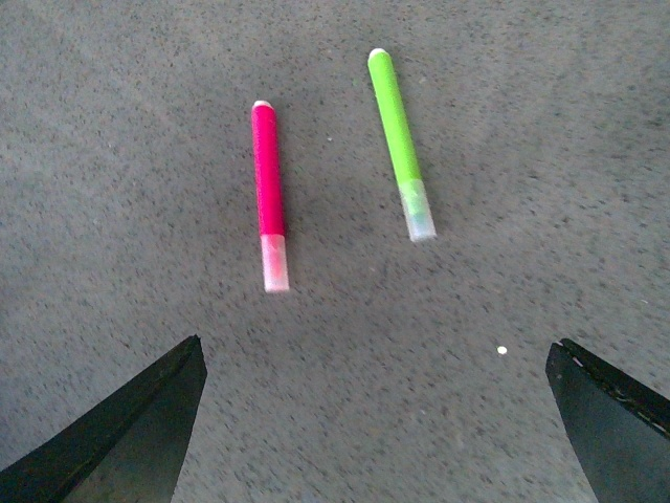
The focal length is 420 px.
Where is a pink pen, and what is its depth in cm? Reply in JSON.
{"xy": [264, 119], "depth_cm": 28.6}
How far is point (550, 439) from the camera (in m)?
0.223
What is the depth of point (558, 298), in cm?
23.6
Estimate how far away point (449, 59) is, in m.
0.279
